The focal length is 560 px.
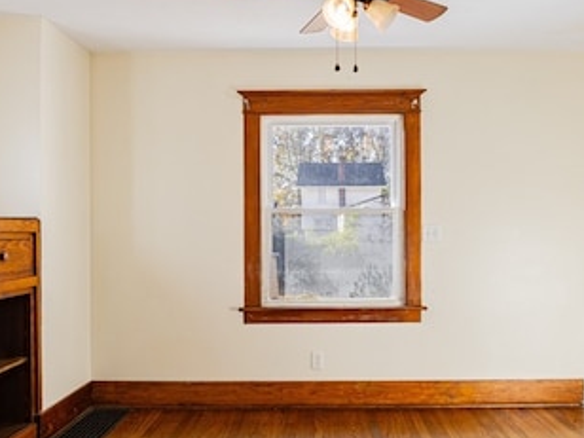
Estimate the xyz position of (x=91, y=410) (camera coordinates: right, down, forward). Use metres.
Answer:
(-1.34, 1.30, 3.85)

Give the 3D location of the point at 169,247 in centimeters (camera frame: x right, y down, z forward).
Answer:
(-84, 20, 399)

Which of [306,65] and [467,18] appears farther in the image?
[306,65]

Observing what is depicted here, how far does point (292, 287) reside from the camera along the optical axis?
13.1 ft

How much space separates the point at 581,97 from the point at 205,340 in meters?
3.11

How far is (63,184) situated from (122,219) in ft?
1.65

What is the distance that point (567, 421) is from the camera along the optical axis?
11.2 feet

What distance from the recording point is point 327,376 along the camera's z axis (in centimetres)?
384

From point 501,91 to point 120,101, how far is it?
8.72ft

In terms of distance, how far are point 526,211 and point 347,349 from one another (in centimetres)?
157

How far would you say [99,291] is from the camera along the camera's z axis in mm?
4006

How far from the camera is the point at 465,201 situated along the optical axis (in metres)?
3.85

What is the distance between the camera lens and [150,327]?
3965 millimetres

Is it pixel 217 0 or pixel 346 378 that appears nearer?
pixel 217 0

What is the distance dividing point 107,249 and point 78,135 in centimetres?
79

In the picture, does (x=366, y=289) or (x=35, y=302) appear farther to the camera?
(x=366, y=289)

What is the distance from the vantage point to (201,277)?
395 centimetres

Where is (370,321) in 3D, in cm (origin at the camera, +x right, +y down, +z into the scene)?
(55, 71, 384)

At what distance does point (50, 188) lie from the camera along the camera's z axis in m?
3.46

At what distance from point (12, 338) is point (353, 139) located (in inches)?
97.1

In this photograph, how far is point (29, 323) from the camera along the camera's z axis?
3.23 meters
